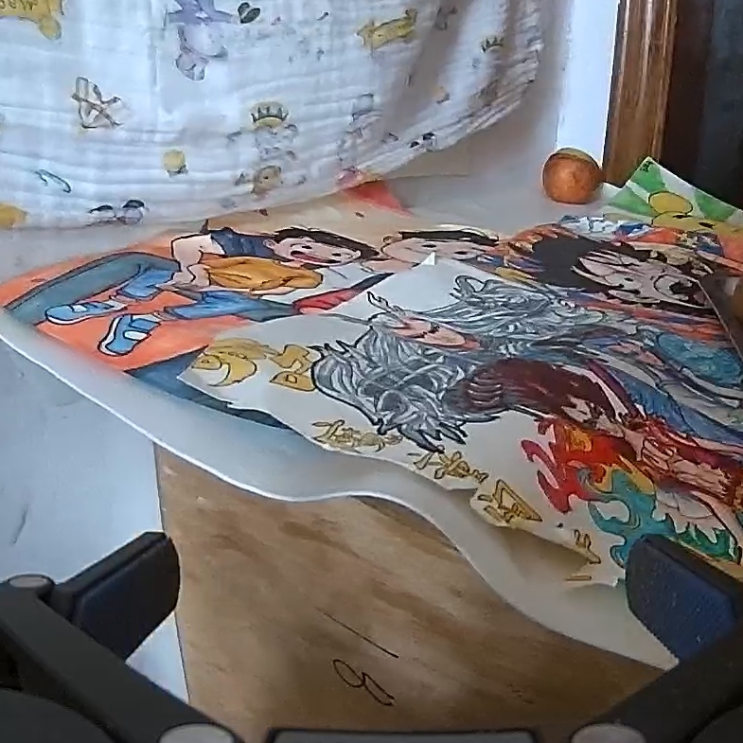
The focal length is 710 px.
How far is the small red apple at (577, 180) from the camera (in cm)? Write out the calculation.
True size ≈ 6.8 cm
Opposite edges: (544, 164), (598, 190)
Size in pixels = √((598 - 544)² + (190 - 164)²) = 60 px
Depth = focal length · true size / size in pixels = 710 · 6.8 / 60 = 80.5 cm
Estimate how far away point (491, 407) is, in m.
0.252
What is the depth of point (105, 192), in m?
0.370
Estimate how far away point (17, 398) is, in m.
0.384
